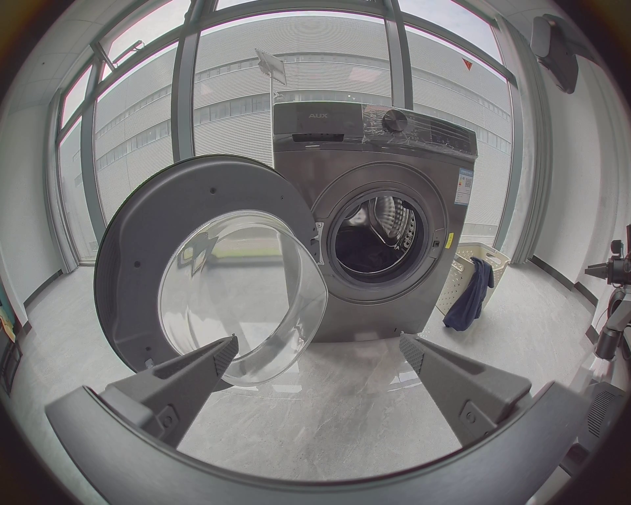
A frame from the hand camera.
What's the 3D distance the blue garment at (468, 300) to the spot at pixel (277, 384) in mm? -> 856 mm
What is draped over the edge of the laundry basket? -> A dark cloth is hanging over the edge of the basket.
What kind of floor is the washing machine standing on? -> A shiny, light grey floor
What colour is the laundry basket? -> The laundry basket is cream or off-white.
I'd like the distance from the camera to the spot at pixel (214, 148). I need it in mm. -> 993 mm
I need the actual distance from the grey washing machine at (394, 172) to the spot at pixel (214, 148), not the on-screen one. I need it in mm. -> 1224 mm
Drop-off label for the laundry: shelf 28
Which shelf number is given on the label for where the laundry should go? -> Shelf 28
